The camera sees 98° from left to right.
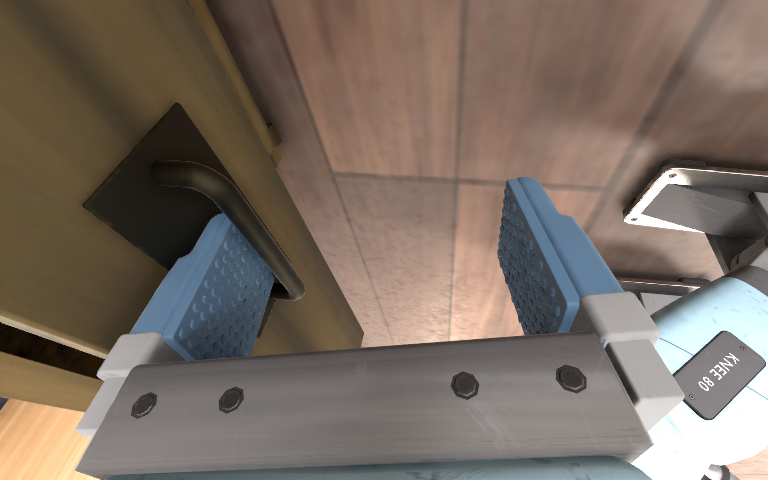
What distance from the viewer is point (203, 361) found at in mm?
71

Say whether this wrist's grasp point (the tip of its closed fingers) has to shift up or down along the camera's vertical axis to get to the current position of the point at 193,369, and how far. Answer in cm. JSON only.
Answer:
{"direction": "down", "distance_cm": 2.9}

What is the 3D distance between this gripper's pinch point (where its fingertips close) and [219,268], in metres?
0.056

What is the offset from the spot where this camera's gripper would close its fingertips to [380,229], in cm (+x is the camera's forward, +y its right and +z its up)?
(63.4, -0.5, 2.2)

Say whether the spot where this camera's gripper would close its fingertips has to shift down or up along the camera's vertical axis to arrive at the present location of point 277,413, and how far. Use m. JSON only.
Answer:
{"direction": "down", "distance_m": 0.033}

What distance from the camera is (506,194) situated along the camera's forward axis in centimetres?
11.3

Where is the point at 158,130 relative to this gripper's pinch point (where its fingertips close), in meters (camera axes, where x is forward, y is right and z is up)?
(-0.030, -0.064, 0.031)

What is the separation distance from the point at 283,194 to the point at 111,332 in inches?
3.86

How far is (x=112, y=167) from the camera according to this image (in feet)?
0.301

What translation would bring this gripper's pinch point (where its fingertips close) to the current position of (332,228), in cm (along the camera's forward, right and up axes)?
(67.4, -11.9, 2.5)

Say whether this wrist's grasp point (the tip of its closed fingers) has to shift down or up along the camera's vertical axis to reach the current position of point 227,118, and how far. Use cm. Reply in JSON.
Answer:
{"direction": "up", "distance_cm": 4.5}

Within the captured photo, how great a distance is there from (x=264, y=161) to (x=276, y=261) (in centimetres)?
5.3

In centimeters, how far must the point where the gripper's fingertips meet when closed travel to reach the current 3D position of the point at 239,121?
7.3

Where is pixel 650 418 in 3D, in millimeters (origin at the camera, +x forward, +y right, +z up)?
(66, 52, -35)

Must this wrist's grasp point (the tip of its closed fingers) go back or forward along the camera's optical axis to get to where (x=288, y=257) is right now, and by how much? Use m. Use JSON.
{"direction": "forward", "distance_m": 0.057}

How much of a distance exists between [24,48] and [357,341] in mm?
303

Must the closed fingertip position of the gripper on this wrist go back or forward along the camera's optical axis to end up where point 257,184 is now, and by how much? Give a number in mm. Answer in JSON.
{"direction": "forward", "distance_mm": 23}

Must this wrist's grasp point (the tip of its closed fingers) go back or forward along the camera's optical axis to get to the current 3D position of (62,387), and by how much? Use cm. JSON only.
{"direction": "forward", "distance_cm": 16.2}

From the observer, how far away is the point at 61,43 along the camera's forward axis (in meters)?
0.078

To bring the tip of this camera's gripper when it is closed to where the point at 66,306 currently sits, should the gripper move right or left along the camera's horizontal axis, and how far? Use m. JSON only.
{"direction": "left", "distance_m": 0.076}
